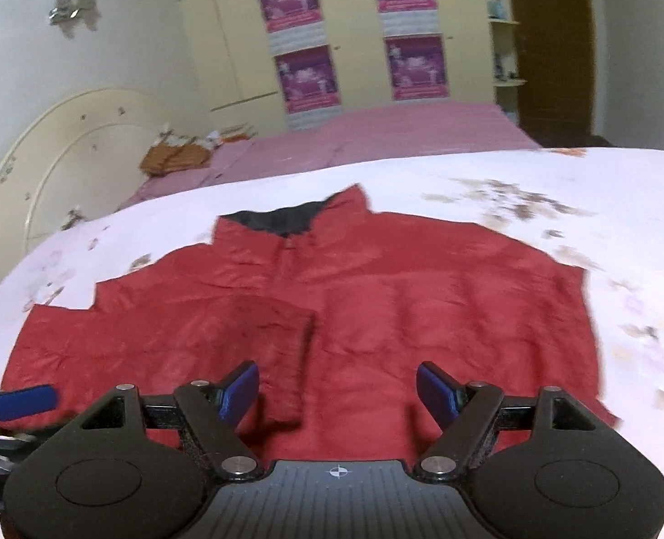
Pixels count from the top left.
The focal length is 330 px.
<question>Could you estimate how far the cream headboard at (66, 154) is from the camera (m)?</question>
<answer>It's 1.039 m away.</answer>
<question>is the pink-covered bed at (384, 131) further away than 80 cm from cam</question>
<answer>yes</answer>
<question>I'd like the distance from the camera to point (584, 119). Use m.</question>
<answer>2.219 m, roughly.</answer>
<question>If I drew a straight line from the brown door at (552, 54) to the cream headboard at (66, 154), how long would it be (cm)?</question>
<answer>~332.6 cm</answer>
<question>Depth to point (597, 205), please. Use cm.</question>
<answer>Approximately 32.4 cm.</answer>
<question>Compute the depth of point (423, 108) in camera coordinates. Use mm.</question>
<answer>The depth is 1658 mm.</answer>
